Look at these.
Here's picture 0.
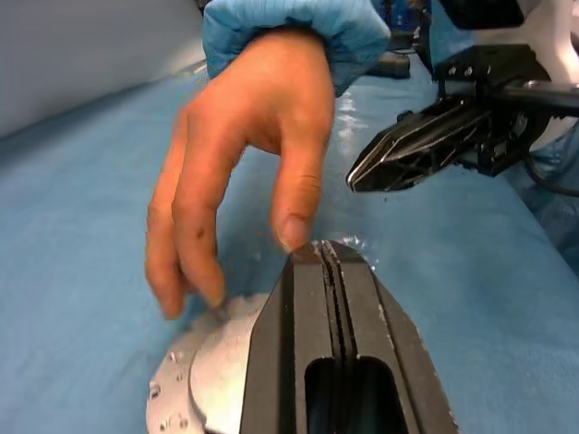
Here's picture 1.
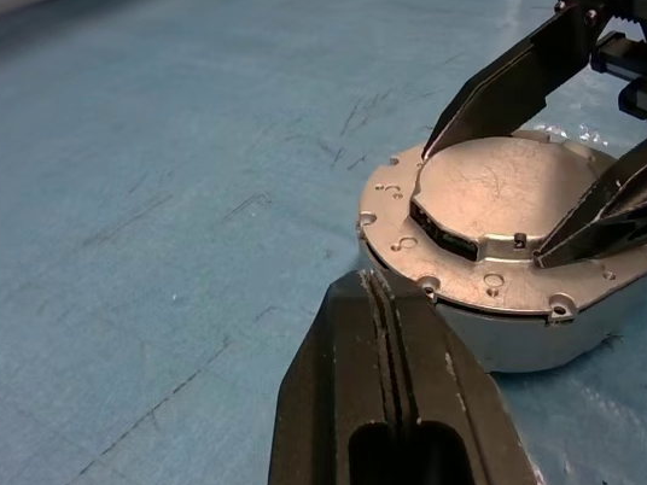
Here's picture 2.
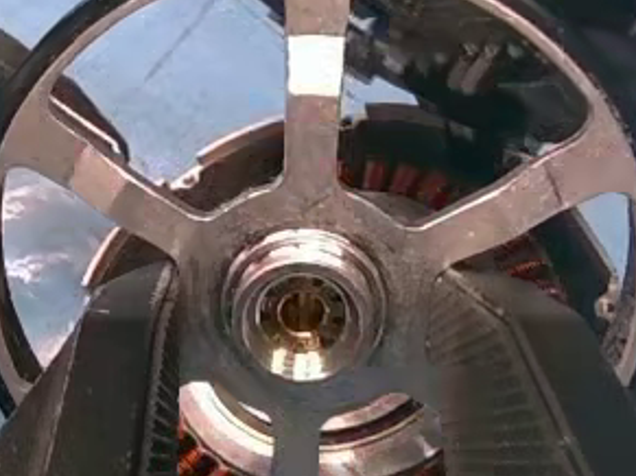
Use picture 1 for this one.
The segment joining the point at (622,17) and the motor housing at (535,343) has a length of 4 in.
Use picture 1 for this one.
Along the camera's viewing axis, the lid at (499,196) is 6 in out.
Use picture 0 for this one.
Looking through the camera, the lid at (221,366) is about 7 in away.
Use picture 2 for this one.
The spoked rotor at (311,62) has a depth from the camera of 4 in.
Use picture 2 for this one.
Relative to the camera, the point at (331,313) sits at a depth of 4 in.
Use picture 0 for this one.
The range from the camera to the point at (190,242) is 7 in.
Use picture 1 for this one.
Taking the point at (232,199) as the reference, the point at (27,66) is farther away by 6 in.
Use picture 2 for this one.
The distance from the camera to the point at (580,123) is 4 in.
